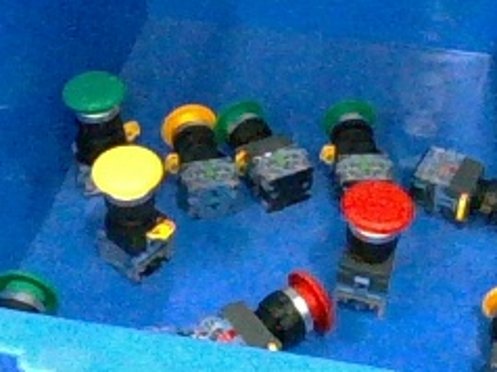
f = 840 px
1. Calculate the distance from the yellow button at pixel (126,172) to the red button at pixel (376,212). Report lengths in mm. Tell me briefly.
Straight line: 139 mm.
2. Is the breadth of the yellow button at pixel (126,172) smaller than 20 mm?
no
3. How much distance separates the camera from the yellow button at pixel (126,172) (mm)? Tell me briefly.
Roughly 463 mm from the viewpoint.
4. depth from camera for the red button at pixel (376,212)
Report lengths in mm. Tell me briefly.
Around 453 mm.
